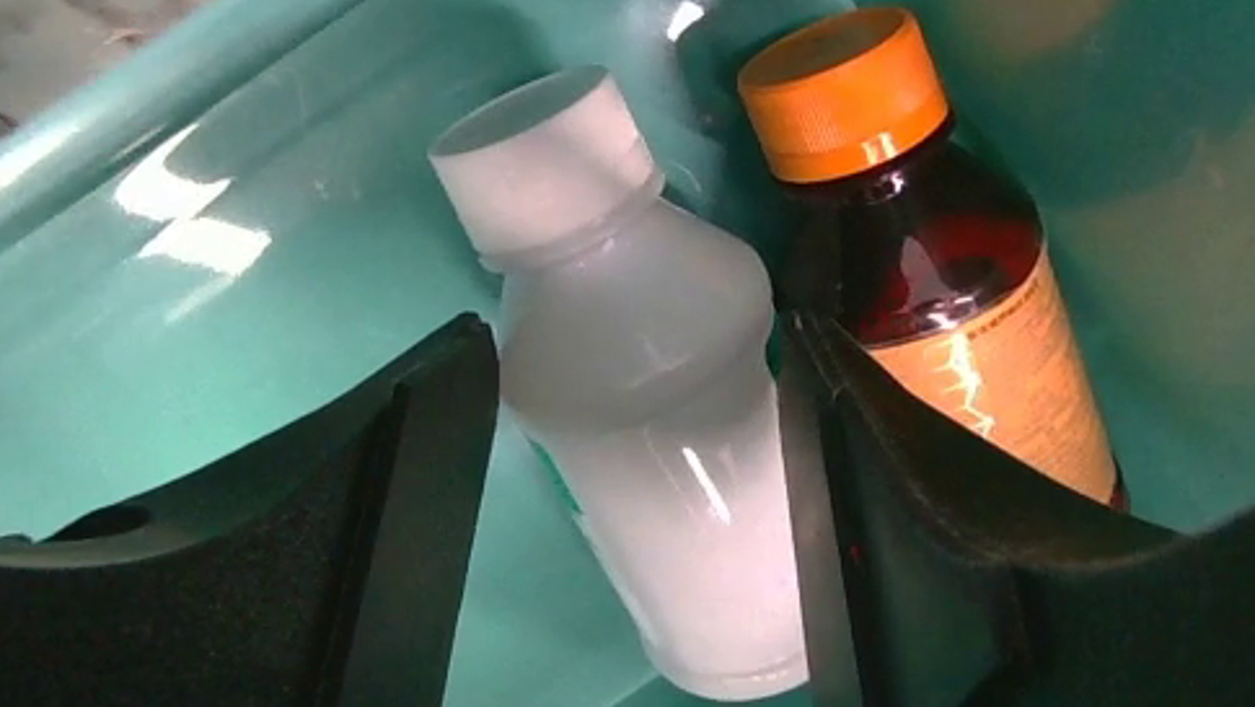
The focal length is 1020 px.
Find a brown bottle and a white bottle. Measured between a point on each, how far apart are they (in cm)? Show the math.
Brown bottle: at (948, 286), depth ≈ 14.4 cm
White bottle: at (624, 454), depth ≈ 14.1 cm
Gap across the image ≈ 5.1 cm
Depth gap = 14.4 − 14.1 = 0.3 cm
Distance = √(gap across the image² + depth gap²) = √(5.1² + 0.3²) = 5.1 cm
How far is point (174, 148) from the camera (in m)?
0.159
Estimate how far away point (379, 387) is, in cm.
11.0
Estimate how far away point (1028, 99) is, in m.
0.139
